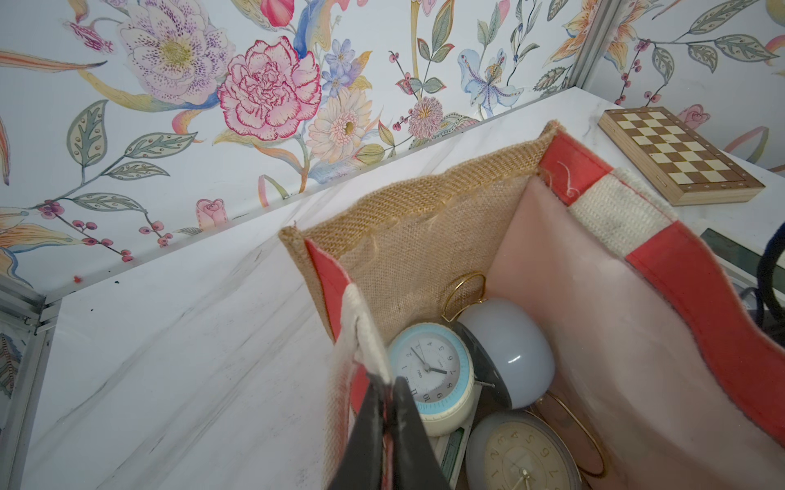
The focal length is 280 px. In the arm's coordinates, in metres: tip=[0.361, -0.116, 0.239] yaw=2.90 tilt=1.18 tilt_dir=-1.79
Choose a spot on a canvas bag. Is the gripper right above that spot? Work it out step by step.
Canvas bag: at (671, 370)
Spot straight below the gripper: (389, 394)
Gap right in the image ≈ 0.158 m
Gap up in the image ≈ 0.024 m
Image right, in the arm's axes = (cos(yaw), sin(yaw)) = (cos(2.90), sin(2.90)) = (-0.971, 0.239)
Image up, in the arm's axes = (-sin(yaw), cos(yaw)) = (-0.239, -0.971)
Move = gap right × image right + gap up × image up = 0.158 × (-0.971, 0.239) + 0.024 × (-0.239, -0.971) = (-0.159, 0.014) m
Target = tip + move = (0.361, -0.116) + (-0.159, 0.014) = (0.202, -0.102) m
Length of the move = √((-0.159)² + 0.014²) = 0.160 m
Lined up (within 0.02 m)? 0.160 ≥ 0.02, so no
